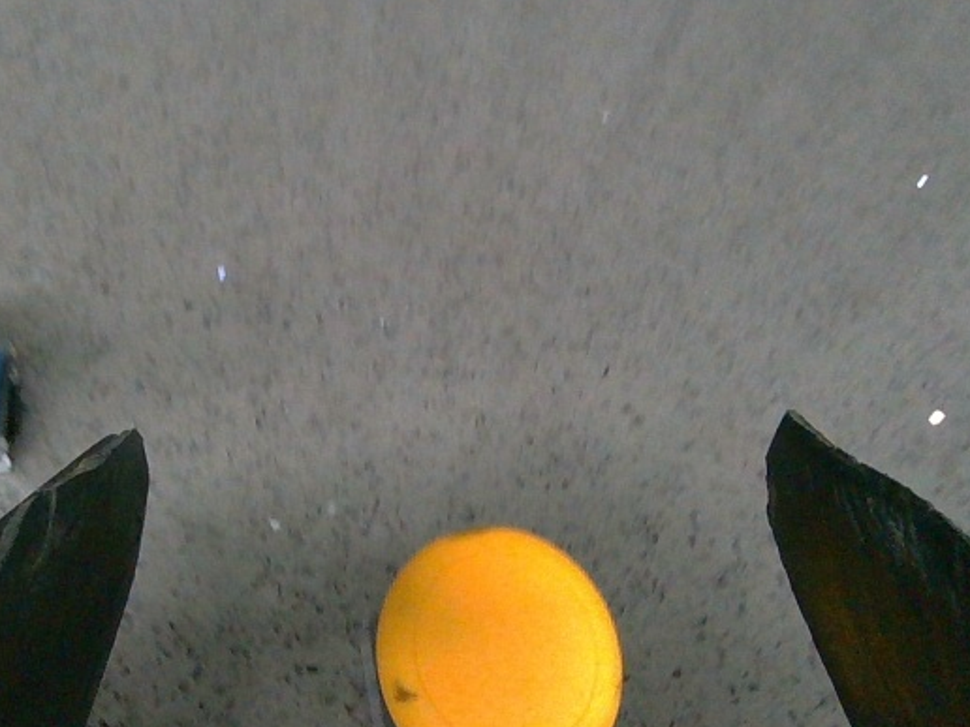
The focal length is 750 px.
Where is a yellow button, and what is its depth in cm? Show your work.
Pixel: (495, 632)
Endpoints: (378, 629), (615, 629)
Apparent size = 615 - 378 = 237 px
Actual size ≈ 3.8 cm
Depth = focal length * actual size / apparent size = 750 * 3.8 / 237 = 12.0 cm
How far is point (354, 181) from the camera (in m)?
0.277
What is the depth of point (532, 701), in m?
0.110
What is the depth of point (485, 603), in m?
0.119
